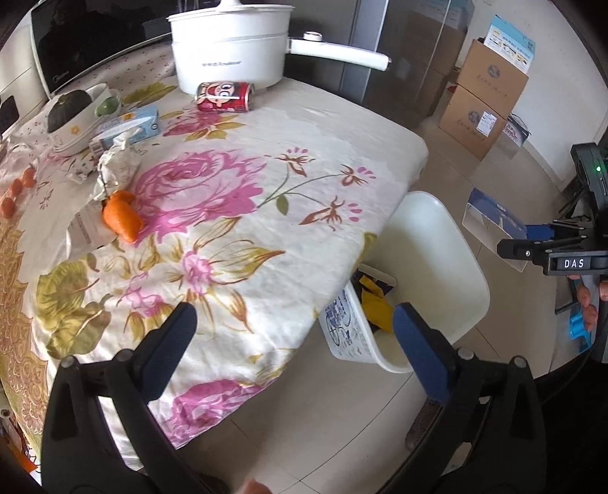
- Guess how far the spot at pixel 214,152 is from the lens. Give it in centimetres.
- 26.9 centimetres
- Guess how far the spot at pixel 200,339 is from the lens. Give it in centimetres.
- 16.3 centimetres
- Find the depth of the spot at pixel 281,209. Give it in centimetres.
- 22.7 centimetres
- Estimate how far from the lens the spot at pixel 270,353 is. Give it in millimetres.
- 169 millimetres
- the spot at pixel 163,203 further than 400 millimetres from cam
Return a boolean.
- false
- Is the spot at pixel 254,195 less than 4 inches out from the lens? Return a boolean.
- false
